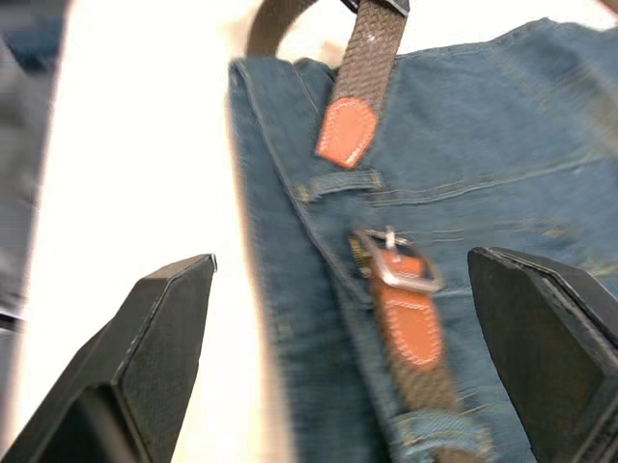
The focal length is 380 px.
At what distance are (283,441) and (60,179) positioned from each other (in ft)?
0.556

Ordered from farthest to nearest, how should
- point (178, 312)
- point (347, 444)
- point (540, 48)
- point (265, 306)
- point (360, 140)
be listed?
point (540, 48), point (360, 140), point (265, 306), point (347, 444), point (178, 312)

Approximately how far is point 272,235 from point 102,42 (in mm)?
212

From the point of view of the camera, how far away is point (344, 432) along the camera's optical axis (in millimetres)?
133

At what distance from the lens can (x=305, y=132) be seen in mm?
211

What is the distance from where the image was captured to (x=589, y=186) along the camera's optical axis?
0.764 feet

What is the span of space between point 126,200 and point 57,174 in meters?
0.043

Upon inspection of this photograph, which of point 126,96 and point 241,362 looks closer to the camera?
point 241,362

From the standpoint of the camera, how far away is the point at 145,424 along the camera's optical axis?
63 mm

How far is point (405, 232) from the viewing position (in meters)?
0.191

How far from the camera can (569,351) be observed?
62 millimetres

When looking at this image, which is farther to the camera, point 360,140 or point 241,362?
point 360,140

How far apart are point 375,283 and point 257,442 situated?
0.077 m

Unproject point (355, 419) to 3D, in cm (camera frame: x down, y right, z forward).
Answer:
(6.8, 1.7, 13.5)

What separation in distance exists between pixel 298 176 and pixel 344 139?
0.118 feet

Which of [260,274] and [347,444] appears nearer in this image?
[347,444]

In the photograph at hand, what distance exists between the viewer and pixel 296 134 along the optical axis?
0.209m

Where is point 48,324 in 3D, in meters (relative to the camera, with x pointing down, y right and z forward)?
(0.039, -0.107, 0.153)

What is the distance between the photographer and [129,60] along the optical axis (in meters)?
0.261

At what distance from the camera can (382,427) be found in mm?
134

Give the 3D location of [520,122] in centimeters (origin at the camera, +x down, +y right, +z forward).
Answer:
(-7.6, 15.0, 26.6)

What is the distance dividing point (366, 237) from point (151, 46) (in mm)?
219

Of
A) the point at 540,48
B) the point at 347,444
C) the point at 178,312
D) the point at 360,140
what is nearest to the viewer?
the point at 178,312
